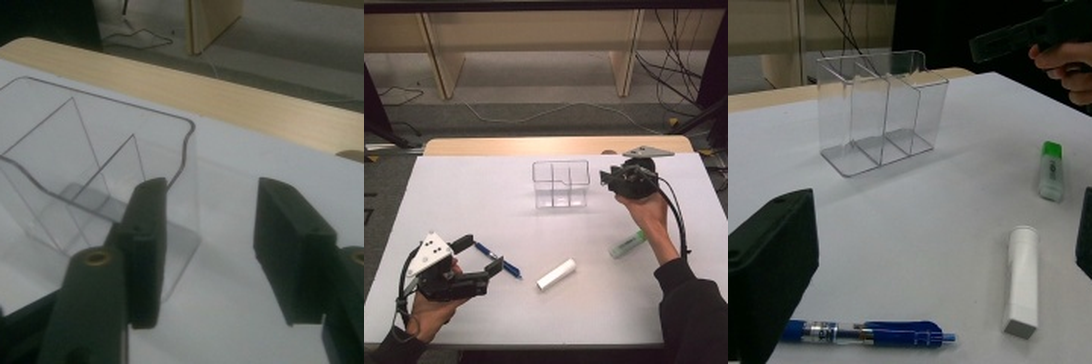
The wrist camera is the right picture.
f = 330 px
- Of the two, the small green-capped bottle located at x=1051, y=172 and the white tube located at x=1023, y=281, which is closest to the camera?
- The white tube is nearer the lens.
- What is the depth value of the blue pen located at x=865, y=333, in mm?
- Estimated at 201mm.
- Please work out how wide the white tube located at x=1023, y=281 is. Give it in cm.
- Around 2.1cm, I'd say.
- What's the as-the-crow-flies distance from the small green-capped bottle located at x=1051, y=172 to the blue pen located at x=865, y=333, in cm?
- I'd say 27.4cm.
